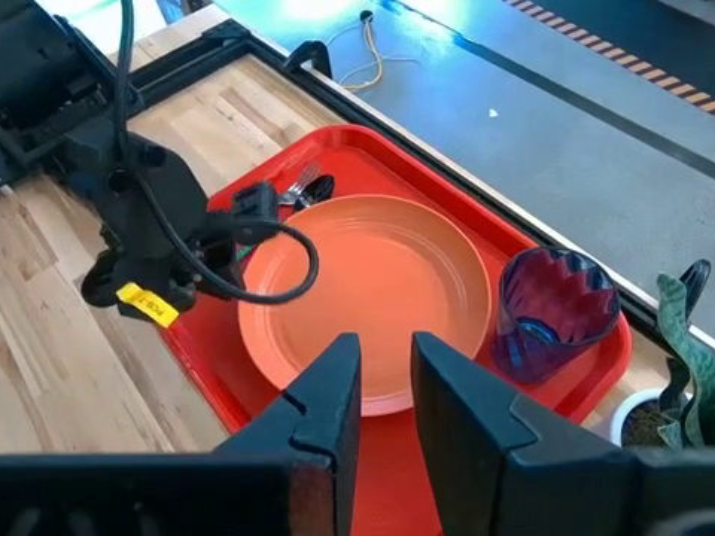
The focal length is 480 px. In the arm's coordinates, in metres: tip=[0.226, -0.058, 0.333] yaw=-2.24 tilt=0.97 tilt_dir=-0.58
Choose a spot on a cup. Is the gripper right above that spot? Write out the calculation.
Cup: pixel (554, 310)
Going straight down, the gripper lands at: (408, 533)
Error right in the picture: about 0.144 m
Error up in the picture: about 0.168 m
Picture right, in the arm's axes = (cos(yaw), sin(yaw)) = (cos(-2.24), sin(-2.24)) = (-0.620, -0.784)
Picture up, in the arm's axes = (-sin(yaw), cos(yaw)) = (0.784, -0.620)
Move = error right * picture right + error up * picture up = 0.144 * (-0.620, -0.784) + 0.168 * (0.784, -0.620) = (0.042, -0.217) m
Target = tip + move = (0.226, -0.058) + (0.042, -0.217) = (0.268, -0.275) m
Length of the move = sqrt(0.042^2 + (-0.217)^2) = 0.221 m
Lined up (within 0.02 m)? 0.221 >= 0.02, so no
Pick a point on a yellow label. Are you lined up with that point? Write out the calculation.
Yellow label: pixel (146, 304)
Going straight down, the gripper lands at: (408, 533)
Error right in the picture: about -0.171 m
Error up in the picture: about 0.126 m
Picture right, in the arm's axes = (cos(yaw), sin(yaw)) = (cos(-2.24), sin(-2.24)) = (-0.620, -0.784)
Picture up, in the arm's axes = (-sin(yaw), cos(yaw)) = (0.784, -0.620)
Move = error right * picture right + error up * picture up = -0.171 * (-0.620, -0.784) + 0.126 * (0.784, -0.620) = (0.205, 0.056) m
Target = tip + move = (0.226, -0.058) + (0.205, 0.056) = (0.431, -0.002) m
Length of the move = sqrt(0.205^2 + 0.056^2) = 0.213 m
Lined up (within 0.02 m)? 0.213 >= 0.02, so no
